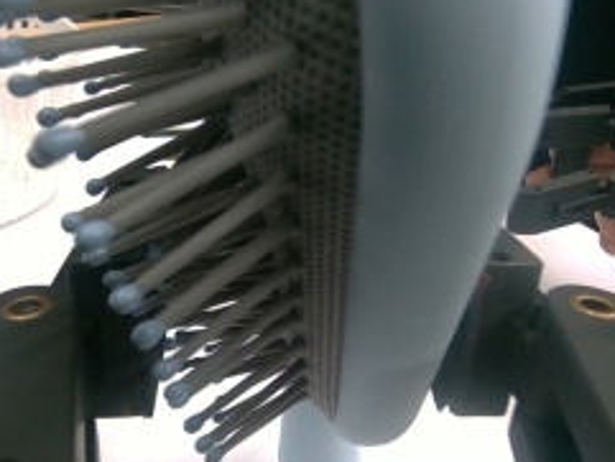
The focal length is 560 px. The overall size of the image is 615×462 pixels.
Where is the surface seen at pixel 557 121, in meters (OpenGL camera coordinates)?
(0.133, 0.058, -0.313)

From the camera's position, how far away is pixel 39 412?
58mm

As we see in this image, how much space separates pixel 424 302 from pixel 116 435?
7.58 inches

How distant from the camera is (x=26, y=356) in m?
0.07

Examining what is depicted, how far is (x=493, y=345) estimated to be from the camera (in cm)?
9.2

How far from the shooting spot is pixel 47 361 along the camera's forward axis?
66mm

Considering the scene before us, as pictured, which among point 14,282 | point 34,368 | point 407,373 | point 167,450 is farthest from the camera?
point 14,282

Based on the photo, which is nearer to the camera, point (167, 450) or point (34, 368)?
point (34, 368)

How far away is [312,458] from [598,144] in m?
0.24

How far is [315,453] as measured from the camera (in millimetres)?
158

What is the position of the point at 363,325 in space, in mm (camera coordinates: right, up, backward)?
(7, -13, -76)

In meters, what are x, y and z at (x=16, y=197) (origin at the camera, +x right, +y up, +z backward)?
(-0.158, 0.018, -0.287)

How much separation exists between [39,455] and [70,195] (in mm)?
307

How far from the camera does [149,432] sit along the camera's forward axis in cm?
22.7

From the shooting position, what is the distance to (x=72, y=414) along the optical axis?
5.8 centimetres

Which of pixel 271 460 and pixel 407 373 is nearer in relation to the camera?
pixel 407 373

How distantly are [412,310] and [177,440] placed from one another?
188mm

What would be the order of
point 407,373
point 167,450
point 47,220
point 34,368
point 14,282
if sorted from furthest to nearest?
point 47,220
point 14,282
point 167,450
point 407,373
point 34,368

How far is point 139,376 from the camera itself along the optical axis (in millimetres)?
85

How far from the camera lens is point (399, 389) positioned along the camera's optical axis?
0.289 ft

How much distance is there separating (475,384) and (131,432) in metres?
0.17

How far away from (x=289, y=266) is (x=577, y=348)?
3.9cm

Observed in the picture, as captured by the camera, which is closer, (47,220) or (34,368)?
(34,368)
